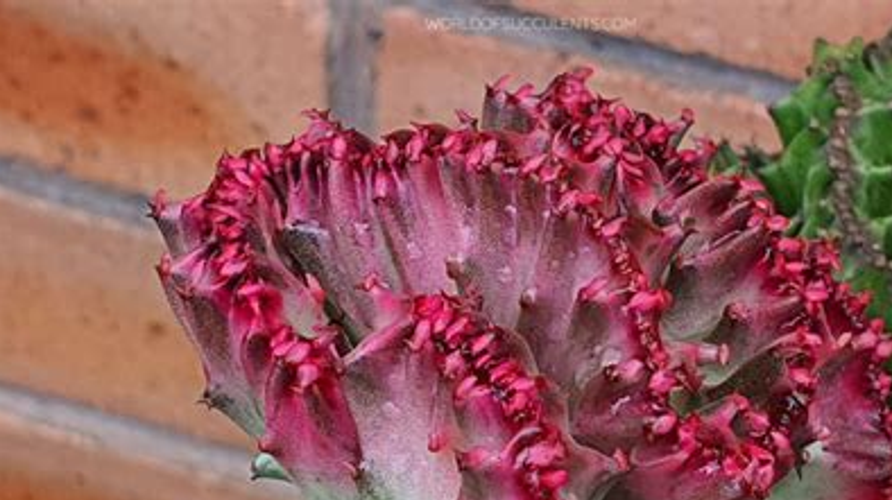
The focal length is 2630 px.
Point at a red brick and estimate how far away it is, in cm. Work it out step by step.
Location: (492, 59)
Endpoints: (379, 59), (768, 118)
Size in the image = sqrt((768 - 379)^2 + (118 - 59)^2) = 393 px
True size: about 17.5 cm
Distance from the camera = focal length * true size / size in the image = 2630 * 17.5 / 393 = 117.1 cm
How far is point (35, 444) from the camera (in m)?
1.382
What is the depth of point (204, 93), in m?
1.214
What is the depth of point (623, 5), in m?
1.140
